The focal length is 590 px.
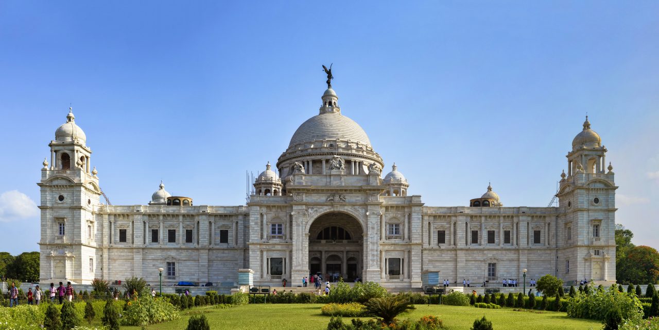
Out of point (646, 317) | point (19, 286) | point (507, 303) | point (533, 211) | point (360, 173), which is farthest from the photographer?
point (360, 173)

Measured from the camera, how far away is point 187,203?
7256cm

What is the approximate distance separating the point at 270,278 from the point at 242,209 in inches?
394

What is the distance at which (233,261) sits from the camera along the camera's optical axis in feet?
218

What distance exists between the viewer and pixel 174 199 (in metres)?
71.8

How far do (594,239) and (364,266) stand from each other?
2433 centimetres

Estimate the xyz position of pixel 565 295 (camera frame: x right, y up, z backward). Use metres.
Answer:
(17.28, -9.57, -43.09)

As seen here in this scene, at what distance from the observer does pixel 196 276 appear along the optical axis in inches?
2606

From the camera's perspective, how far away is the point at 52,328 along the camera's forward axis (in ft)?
83.5

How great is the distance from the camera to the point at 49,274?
5925 cm

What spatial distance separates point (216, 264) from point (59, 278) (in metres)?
16.1

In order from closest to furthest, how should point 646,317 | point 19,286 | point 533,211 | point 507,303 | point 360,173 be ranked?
point 646,317 → point 507,303 → point 19,286 → point 533,211 → point 360,173

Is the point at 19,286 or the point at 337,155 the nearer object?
the point at 19,286

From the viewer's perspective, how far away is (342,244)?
2653 inches

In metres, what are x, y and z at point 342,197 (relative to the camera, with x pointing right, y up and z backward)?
(1.34, -3.34, -59.97)

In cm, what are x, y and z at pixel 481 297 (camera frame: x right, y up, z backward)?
(1172, -1017, -4525)

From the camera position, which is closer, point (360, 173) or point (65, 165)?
point (65, 165)

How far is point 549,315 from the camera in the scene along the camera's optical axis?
34938 mm

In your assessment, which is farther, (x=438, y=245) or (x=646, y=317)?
(x=438, y=245)

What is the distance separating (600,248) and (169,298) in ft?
149

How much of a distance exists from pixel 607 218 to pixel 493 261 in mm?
12870

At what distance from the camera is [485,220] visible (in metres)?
67.4

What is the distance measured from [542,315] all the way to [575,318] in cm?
218
